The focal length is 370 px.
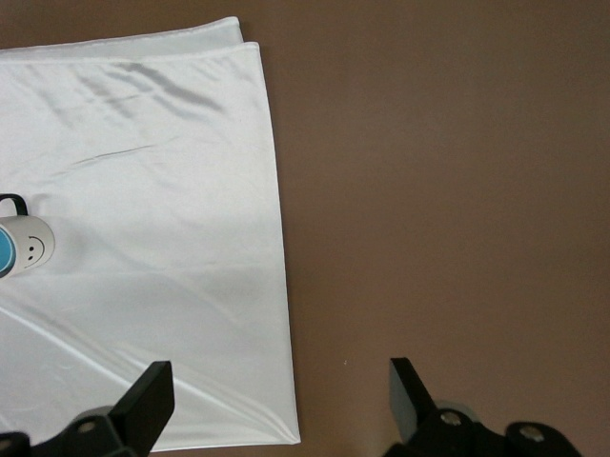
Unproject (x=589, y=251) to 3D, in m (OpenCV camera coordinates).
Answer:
(0.464, 0.036, 0.600)

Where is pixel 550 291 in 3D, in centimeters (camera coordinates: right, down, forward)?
(40.7, 10.4, 61.2)

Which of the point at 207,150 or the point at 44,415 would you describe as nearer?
the point at 207,150

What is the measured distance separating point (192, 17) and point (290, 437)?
71.8 cm

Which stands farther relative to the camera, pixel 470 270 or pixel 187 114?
pixel 470 270

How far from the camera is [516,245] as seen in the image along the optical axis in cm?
60.0

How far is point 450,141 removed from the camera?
1.889ft

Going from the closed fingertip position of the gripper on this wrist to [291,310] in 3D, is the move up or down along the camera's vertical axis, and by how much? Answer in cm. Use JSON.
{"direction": "down", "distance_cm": 7.7}

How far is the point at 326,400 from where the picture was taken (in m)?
0.649

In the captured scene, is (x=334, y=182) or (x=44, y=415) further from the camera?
(x=44, y=415)

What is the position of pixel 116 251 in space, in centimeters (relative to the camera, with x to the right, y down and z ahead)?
(-31.5, 3.6, 60.6)

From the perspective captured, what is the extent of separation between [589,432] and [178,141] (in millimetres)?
866

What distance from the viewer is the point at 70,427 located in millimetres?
103

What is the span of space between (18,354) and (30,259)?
21.5 centimetres

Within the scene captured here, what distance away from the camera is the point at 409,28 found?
21.67 inches

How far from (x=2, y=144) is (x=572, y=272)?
3.107 feet

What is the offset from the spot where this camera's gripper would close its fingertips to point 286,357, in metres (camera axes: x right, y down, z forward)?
(-0.025, 0.160, 0.469)

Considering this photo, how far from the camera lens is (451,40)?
552 millimetres

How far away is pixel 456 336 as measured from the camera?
626 millimetres

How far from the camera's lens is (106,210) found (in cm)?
59.5

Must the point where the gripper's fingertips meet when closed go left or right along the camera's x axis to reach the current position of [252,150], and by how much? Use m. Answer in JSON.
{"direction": "left", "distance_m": 0.076}

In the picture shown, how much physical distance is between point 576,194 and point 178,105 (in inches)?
25.40

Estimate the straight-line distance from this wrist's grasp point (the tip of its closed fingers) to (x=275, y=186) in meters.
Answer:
0.444

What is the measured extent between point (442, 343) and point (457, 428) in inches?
22.84

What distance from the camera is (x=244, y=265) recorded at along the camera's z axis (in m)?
0.608
